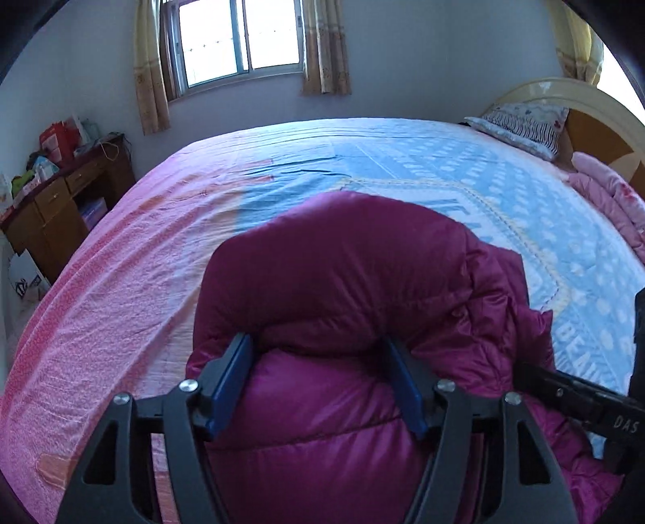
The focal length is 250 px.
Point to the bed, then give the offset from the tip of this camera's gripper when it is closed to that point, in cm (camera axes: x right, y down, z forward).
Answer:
[161,250], offset (-22.6, -7.5, 18.2)

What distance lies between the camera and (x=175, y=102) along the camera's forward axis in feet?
4.12

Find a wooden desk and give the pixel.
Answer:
(61, 202)

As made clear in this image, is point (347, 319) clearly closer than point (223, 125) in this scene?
Yes

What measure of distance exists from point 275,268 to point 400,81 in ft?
6.82

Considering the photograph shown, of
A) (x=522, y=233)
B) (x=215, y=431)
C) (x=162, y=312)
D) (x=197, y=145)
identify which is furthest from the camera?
(x=197, y=145)

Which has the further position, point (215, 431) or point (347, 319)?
point (347, 319)

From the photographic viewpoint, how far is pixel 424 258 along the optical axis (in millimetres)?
117

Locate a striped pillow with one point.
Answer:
[520,125]

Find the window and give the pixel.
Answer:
[238,40]

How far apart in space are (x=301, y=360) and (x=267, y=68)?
1.99m

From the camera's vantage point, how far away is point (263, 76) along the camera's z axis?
131.8cm

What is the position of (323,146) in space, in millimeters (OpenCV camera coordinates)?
(23, -380, 642)

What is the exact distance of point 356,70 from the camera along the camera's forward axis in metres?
1.31

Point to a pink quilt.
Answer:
(605,190)

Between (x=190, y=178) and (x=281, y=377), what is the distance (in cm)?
59.8

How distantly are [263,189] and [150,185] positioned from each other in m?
0.40

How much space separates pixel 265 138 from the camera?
2.544 feet

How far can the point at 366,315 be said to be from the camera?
11.7 centimetres

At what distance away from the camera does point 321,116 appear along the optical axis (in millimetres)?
1556

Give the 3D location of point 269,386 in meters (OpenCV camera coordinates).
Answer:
(-0.020, 0.049, 0.102)

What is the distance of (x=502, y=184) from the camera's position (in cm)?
46.4

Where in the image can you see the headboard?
(564, 97)
